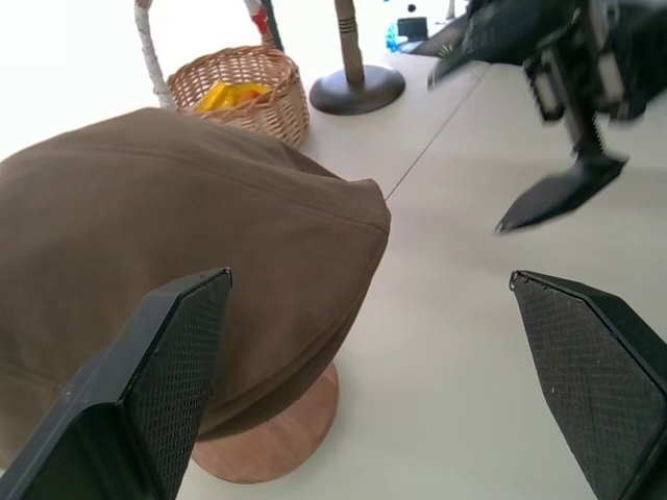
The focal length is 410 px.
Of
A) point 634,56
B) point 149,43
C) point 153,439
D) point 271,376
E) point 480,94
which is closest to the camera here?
point 153,439

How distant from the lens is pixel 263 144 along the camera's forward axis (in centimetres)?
18.6

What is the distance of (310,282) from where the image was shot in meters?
0.146

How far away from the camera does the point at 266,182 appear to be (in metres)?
0.163

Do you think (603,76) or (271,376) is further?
(603,76)

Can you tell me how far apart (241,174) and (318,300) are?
6.0 centimetres

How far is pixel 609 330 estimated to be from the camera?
7.0 cm

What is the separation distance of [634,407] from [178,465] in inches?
3.00

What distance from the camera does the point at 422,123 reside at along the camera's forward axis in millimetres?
575

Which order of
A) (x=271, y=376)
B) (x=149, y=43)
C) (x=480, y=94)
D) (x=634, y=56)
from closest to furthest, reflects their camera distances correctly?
(x=271, y=376) → (x=634, y=56) → (x=149, y=43) → (x=480, y=94)

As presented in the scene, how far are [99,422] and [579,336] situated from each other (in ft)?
0.271

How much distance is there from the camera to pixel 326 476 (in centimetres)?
29.5

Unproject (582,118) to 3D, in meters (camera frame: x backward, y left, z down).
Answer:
(-0.198, -0.121, -0.065)

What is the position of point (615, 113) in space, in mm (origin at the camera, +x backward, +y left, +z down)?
(-183, -127, -63)

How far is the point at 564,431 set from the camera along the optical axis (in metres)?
0.083

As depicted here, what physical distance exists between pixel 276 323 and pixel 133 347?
0.222 feet

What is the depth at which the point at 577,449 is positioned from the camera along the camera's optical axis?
7.8 centimetres

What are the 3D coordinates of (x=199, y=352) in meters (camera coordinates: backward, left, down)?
(-0.084, 0.027, 0.021)

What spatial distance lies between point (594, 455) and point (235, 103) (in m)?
0.548

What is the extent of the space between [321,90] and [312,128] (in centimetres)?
7.9

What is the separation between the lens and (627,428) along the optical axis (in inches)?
2.54

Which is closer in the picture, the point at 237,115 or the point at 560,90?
the point at 560,90

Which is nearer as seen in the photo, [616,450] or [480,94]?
[616,450]
